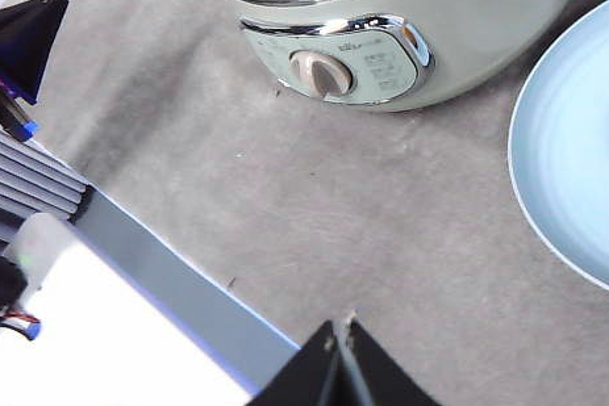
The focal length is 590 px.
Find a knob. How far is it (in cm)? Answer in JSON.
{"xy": [325, 78], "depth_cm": 35.3}
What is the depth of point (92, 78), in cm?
60.2
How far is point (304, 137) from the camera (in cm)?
45.7
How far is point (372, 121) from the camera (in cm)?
43.3
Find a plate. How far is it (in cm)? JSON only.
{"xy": [591, 88], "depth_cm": 36.2}
